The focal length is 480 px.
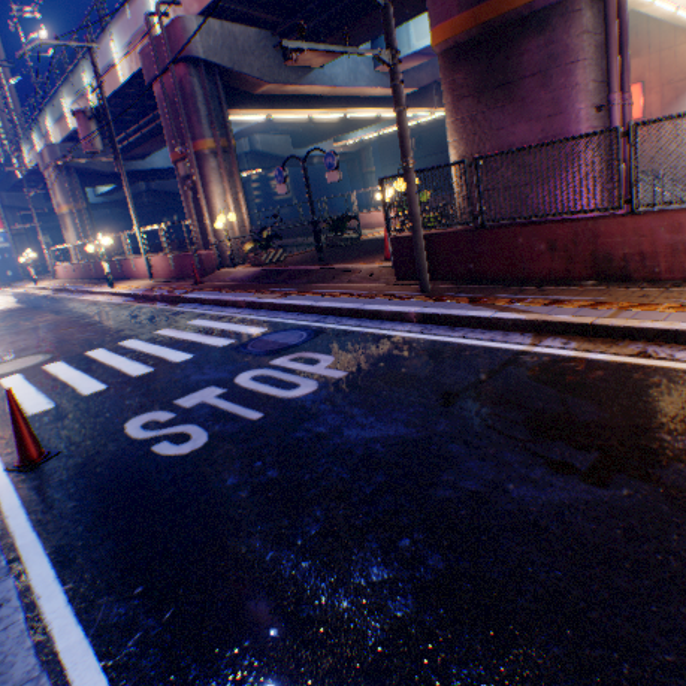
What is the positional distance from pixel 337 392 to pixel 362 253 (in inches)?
424

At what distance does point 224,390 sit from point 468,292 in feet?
15.0

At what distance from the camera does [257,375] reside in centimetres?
672

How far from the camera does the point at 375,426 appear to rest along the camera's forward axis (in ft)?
15.2

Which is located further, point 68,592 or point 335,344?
point 335,344

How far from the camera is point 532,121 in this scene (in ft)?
29.0

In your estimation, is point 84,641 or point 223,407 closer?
point 84,641

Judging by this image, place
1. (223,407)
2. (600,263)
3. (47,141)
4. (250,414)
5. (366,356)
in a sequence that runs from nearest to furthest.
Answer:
(250,414), (223,407), (366,356), (600,263), (47,141)

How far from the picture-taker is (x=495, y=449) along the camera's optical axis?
390cm

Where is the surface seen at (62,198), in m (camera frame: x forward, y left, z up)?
(34.21, 20.29, 10.57)

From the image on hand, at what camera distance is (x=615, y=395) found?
4386 mm

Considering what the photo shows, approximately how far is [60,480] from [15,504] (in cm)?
39

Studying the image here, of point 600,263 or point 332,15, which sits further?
point 332,15

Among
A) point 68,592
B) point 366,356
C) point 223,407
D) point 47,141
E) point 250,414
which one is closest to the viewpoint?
point 68,592

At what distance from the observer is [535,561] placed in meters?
2.75

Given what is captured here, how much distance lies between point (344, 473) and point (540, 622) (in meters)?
1.86

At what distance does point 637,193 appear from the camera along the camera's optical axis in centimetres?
657

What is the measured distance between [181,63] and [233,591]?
1926 centimetres

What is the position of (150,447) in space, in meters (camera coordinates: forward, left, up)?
(5.10, 2.00, -1.07)

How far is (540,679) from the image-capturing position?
2.15 m

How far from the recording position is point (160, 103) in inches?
756

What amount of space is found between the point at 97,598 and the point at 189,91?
18.6 metres

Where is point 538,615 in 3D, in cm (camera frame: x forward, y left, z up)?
(244, -97, -133)
